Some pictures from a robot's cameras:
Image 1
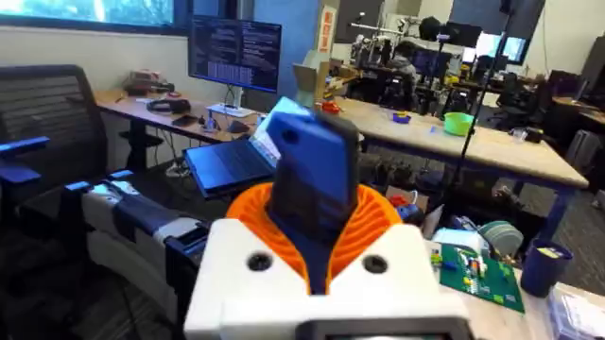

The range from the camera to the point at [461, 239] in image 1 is 0.87m.
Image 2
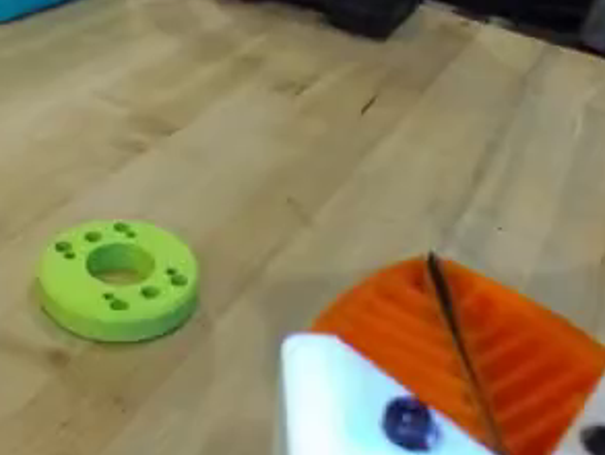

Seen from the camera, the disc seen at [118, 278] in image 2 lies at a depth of 0.42m.
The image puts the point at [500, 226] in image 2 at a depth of 0.56m.
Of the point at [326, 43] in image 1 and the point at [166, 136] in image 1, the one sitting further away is the point at [326, 43] in image 1.
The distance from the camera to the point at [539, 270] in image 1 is 0.68m.
